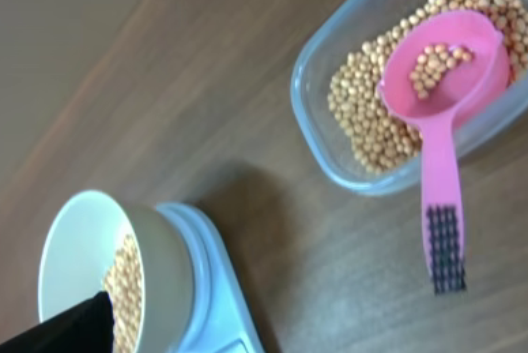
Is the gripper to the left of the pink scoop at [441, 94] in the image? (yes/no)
Yes.

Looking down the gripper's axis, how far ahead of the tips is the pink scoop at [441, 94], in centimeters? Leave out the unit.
20.4

